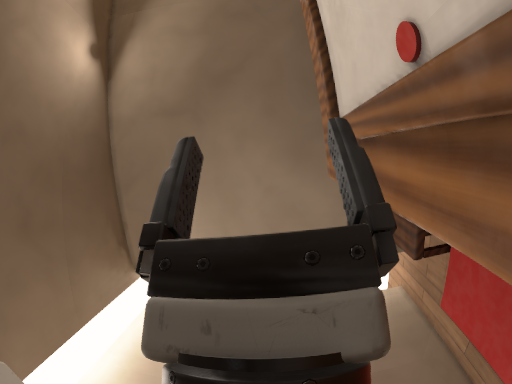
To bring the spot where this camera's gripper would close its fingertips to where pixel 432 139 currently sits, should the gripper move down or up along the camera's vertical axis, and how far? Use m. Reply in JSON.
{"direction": "up", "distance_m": 0.024}

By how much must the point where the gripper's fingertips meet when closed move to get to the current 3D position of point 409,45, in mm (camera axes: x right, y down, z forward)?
(146, -114, 51)

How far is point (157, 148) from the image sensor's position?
66.29 inches

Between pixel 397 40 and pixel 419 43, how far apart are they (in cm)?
4.0

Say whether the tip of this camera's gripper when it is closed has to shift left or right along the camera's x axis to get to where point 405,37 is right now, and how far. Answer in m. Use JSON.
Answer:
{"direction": "right", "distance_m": 0.145}

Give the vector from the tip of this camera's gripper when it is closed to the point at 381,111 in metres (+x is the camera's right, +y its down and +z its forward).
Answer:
(0.143, -0.065, 0.124)

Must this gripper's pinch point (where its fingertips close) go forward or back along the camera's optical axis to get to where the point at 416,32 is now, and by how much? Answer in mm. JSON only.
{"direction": "forward", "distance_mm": 34}

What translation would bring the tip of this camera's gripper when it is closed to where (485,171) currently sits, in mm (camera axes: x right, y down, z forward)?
(169, 13, 1)

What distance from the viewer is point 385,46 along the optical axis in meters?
0.239

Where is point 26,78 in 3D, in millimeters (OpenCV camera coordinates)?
(-1315, -650, 866)

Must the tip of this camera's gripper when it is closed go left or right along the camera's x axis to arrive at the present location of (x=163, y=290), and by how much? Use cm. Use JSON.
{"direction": "left", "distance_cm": 3.1}

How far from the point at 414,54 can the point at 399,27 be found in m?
0.040

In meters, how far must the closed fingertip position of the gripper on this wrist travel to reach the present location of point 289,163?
1.489

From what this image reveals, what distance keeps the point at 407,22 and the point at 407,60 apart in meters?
0.040

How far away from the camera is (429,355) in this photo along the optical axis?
0.942 metres

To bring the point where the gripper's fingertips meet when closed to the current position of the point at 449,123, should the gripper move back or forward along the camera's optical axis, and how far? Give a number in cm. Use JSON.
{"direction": "forward", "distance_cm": 4.0}

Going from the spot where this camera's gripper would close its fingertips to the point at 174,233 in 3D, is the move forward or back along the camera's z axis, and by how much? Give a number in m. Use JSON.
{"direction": "back", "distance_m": 0.031}

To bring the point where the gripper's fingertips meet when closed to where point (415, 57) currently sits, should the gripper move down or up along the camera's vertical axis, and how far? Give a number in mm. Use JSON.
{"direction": "up", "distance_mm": 101}

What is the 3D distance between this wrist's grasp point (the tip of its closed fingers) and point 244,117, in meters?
1.528

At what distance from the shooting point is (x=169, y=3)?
1500 millimetres
